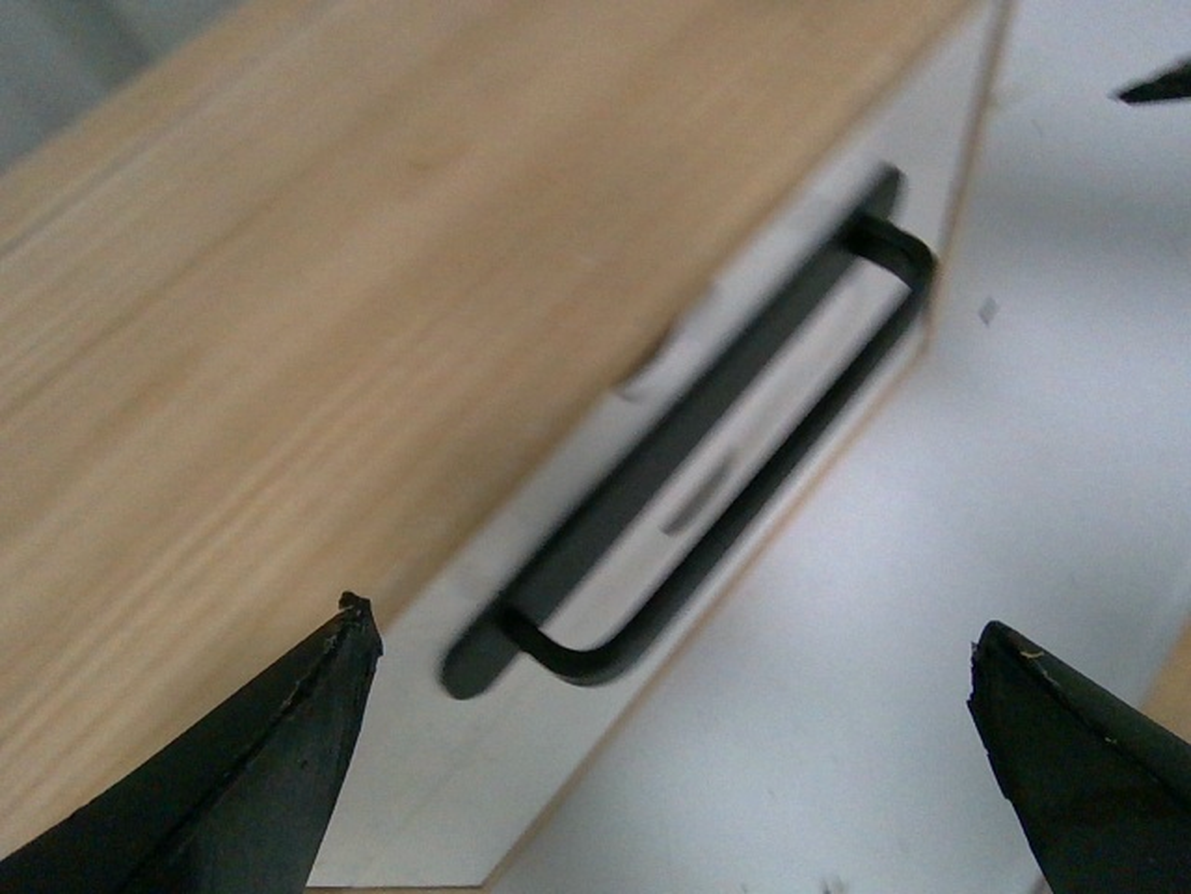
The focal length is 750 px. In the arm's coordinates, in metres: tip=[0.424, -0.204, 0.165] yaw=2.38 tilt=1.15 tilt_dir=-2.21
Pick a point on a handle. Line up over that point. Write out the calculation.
Handle: pixel (507, 632)
Spot straight below the gripper: (757, 855)
Gap right in the picture ≈ -0.050 m
Gap up in the picture ≈ 0.031 m
Picture right, in the arm's axes = (cos(yaw), sin(yaw)) = (cos(2.38), sin(2.38)) = (-0.724, 0.690)
Picture up, in the arm's axes = (-sin(yaw), cos(yaw)) = (-0.690, -0.724)
Move = gap right × picture right + gap up × picture up = -0.050 × (-0.724, 0.690) + 0.031 × (-0.690, -0.724) = (0.015, -0.057) m
Goal = tip + move = (0.424, -0.204) + (0.015, -0.057) = (0.439, -0.261) m
Distance to move = √(0.015² + (-0.057)²) = 0.059 m
Lined up to begin with (within 0.02 m)? 0.059 ≥ 0.02, so no
